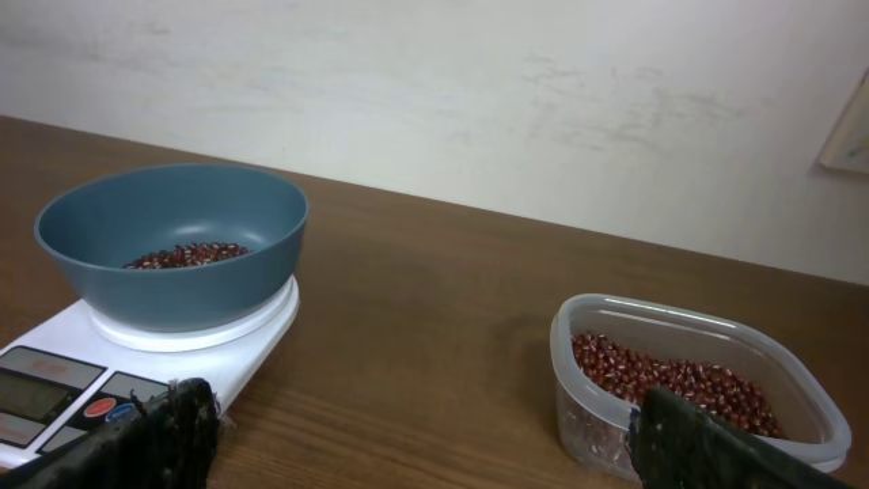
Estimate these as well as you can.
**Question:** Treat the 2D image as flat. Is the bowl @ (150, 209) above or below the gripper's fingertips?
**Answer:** above

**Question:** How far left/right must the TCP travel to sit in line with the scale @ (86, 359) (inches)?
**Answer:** 9 inches left

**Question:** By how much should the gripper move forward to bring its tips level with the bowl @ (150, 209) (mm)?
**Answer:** roughly 270 millimeters

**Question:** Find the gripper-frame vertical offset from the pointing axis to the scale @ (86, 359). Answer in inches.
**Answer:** 5 inches down

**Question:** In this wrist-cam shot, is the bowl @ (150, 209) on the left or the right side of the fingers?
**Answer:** left

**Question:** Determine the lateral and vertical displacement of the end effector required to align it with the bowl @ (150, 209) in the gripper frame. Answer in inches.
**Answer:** 9 inches left and 2 inches down

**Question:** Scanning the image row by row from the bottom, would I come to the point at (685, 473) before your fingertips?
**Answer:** yes

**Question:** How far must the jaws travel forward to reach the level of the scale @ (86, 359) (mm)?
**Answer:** roughly 155 millimeters

